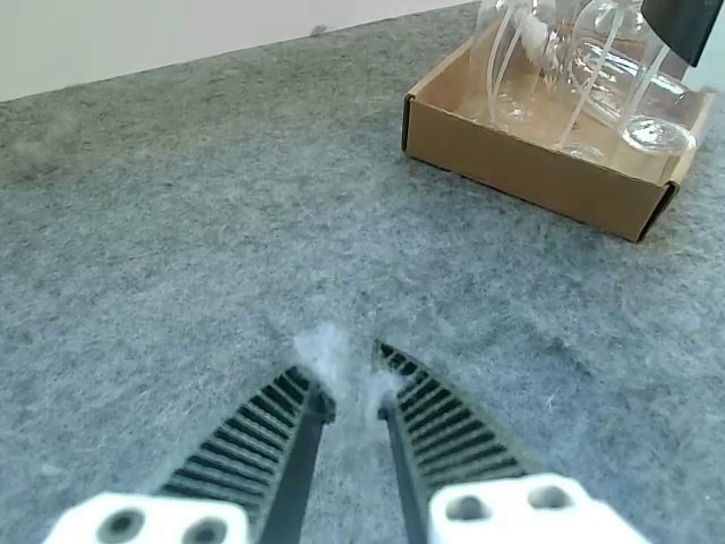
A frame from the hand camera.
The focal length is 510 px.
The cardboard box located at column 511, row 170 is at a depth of 285 mm.
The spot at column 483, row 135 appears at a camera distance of 281 mm.
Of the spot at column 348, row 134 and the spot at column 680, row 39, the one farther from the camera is the spot at column 348, row 134.
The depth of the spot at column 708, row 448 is 197 mm.
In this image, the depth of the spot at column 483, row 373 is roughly 221 mm.
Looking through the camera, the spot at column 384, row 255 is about 266 mm away.
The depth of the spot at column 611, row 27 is 275 mm.
